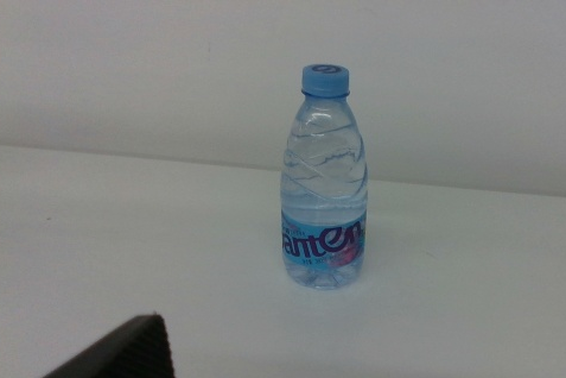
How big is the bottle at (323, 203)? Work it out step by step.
Actual size ≈ 16.3 cm
Opposite edges: (323, 64), (323, 288)
Size in pixels = 288 - 64 = 224 px
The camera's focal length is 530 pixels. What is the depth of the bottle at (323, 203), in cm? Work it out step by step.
Depth = focal length × actual size / size in pixels = 530 × 16.3 / 224 = 38.6 cm
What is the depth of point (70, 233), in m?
0.459
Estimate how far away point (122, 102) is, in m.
0.619
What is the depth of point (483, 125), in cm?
60.2
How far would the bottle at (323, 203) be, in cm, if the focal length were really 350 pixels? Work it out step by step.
Depth = focal length × actual size / size in pixels = 350 × 16.3 / 224 = 25.5 cm
